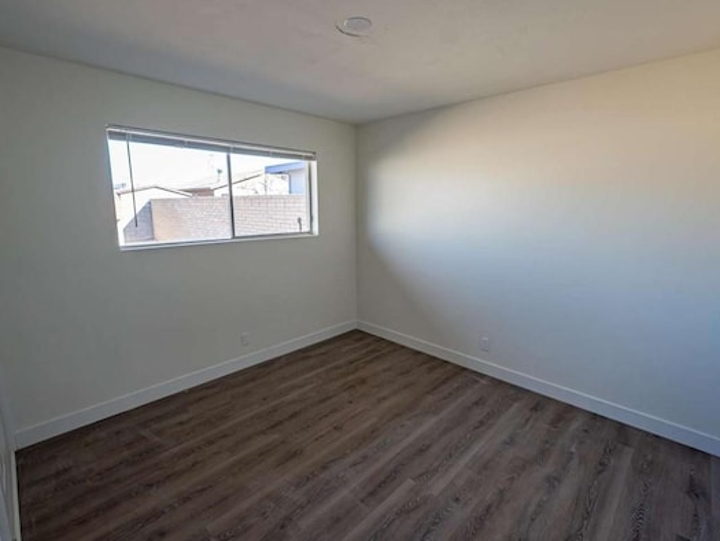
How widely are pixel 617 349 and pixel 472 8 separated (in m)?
2.36

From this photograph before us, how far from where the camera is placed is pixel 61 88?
2.30 meters

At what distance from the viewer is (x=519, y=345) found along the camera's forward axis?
3013 mm

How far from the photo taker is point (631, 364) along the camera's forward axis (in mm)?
2425

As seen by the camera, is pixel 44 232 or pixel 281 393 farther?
pixel 281 393

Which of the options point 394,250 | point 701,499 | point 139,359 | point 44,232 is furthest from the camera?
point 394,250

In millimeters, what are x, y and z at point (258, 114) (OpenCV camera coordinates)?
(-888, -1383, 3225)

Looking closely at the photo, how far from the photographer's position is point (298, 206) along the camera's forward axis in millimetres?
3831

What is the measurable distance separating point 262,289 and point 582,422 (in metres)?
2.86

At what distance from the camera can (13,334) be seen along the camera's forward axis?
2.32m

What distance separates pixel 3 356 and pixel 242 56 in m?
2.30

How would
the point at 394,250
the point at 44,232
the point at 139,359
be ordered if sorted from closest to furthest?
the point at 44,232, the point at 139,359, the point at 394,250

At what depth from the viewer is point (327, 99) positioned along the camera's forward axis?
3039mm

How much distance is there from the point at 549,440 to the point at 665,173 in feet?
6.09

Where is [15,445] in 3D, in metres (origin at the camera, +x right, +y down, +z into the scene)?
(-2.10, 1.07, 2.35)

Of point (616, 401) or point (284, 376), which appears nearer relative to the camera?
point (616, 401)

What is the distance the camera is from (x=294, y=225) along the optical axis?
380 cm

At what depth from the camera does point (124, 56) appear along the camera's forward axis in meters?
2.21

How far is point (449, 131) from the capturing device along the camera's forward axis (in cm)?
320

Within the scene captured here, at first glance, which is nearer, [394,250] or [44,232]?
[44,232]

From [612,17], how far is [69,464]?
3.77m

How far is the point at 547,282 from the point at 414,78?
1.83 meters

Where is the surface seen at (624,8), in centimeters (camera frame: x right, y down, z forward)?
(119, -117, 153)
